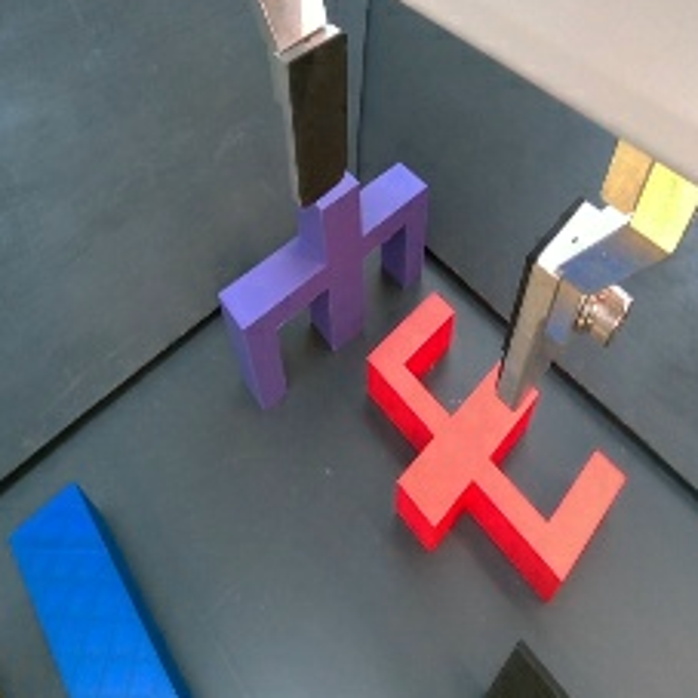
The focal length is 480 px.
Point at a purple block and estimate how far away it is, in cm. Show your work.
Position in the image: (321, 272)
Endpoints: (290, 240), (364, 318)
Size in pixels = sqrt((364 - 290)^2 + (318 - 240)^2) = 108 px
Real size ≈ 7.5 cm
Distance from the camera = focal length * real size / size in pixels = 480 * 7.5 / 108 = 33.3 cm
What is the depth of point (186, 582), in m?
0.284
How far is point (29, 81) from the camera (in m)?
0.303
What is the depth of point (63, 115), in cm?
31.3
